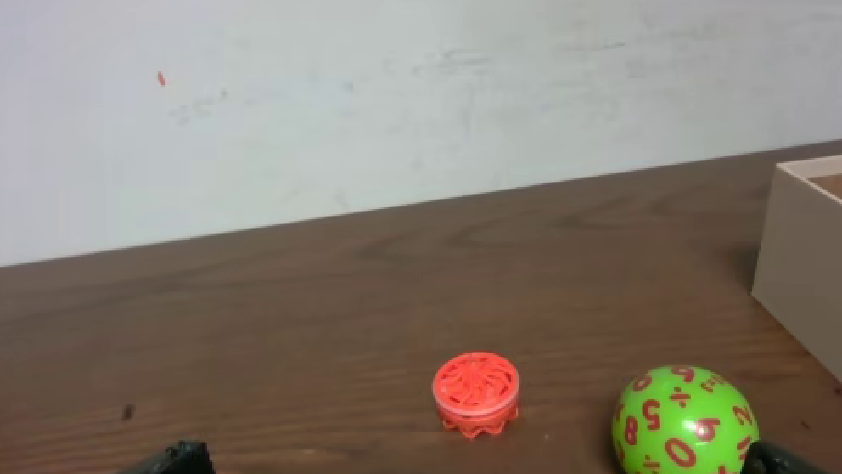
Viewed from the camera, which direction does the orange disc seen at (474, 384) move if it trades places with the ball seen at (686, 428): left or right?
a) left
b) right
b)

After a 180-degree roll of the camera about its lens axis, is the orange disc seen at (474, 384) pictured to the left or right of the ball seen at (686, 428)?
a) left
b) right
b)

